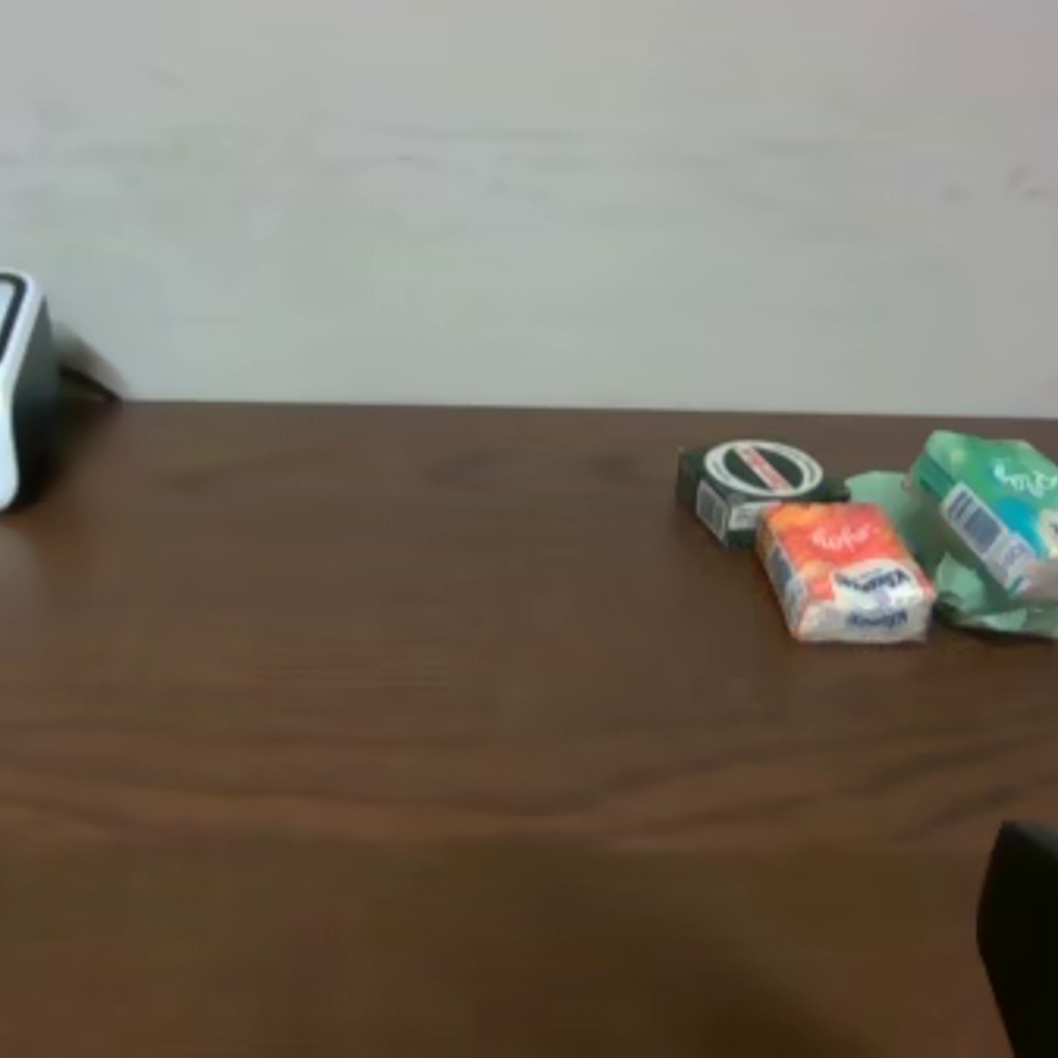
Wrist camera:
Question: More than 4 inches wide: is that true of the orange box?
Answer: No

